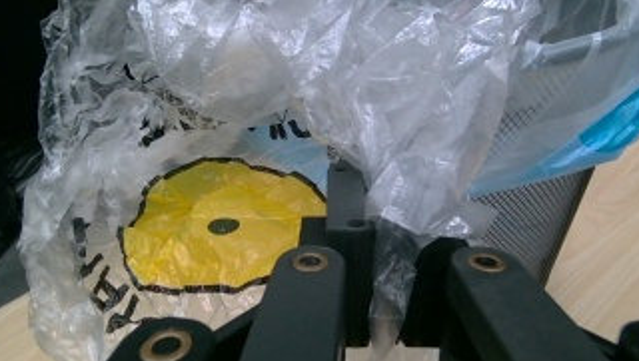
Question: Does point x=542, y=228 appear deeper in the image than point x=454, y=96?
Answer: Yes

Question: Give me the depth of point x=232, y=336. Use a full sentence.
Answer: The depth of point x=232, y=336 is 6.7cm.

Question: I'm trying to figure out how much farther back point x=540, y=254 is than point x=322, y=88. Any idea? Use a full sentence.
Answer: Point x=540, y=254 sits deeper in the scene than point x=322, y=88, by 21.5cm.

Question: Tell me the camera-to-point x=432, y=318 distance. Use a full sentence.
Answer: In this image, the depth of point x=432, y=318 is roughly 8.4cm.

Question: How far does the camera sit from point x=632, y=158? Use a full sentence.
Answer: In this image, the depth of point x=632, y=158 is roughly 49.5cm.

